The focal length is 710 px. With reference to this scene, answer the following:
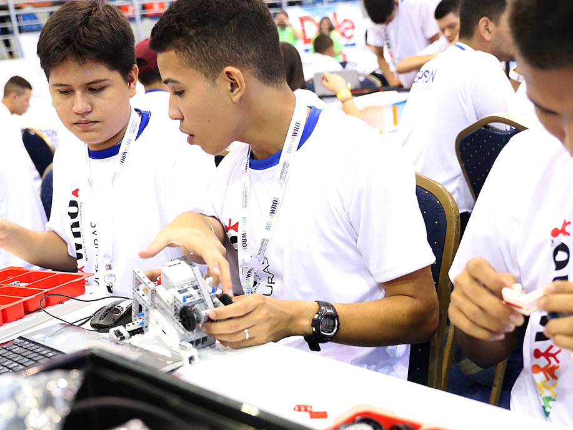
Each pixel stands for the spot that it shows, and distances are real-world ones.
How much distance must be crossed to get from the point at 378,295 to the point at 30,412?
3.93 feet

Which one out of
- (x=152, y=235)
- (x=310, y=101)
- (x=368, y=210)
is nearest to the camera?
(x=368, y=210)

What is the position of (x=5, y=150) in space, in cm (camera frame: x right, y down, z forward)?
(-130, -30, 323)

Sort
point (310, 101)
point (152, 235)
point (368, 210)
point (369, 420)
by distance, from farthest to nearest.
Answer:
point (310, 101)
point (152, 235)
point (368, 210)
point (369, 420)

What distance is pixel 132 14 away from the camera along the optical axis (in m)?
10.2

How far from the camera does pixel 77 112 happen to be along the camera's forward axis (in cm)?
215

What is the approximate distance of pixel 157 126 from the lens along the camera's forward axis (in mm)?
2378

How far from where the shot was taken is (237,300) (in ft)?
4.83

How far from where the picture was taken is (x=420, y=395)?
1.20 metres

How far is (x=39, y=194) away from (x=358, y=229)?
2776mm

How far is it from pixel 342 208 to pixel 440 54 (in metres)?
1.83

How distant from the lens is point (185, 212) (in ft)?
6.36

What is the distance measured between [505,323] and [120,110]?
1.51m

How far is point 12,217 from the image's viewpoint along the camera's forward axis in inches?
129

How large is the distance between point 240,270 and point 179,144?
2.18 feet

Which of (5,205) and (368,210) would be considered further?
(5,205)

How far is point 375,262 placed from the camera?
5.55ft

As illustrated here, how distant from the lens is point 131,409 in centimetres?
85

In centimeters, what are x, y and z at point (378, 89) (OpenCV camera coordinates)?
(76, -104, 581)

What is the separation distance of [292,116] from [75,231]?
0.95 m

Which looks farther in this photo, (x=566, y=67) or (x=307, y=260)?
(x=307, y=260)

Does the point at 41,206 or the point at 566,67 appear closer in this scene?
the point at 566,67

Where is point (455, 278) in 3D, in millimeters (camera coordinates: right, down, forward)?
(321, 121, 1358)
